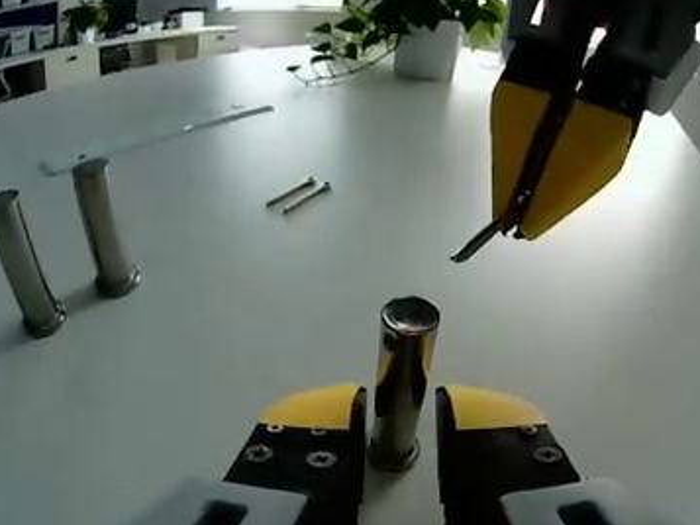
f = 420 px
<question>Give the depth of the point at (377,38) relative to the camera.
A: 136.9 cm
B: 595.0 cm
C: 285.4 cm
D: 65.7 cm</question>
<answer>D</answer>
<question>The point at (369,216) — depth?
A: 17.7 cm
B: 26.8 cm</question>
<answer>B</answer>
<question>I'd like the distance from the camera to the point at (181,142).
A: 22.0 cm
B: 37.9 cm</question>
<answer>B</answer>
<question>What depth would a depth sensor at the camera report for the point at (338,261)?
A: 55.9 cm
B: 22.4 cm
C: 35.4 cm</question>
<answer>B</answer>
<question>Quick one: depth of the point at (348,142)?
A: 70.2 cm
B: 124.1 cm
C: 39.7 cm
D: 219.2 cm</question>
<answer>C</answer>
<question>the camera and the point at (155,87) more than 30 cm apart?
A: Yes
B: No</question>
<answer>A</answer>
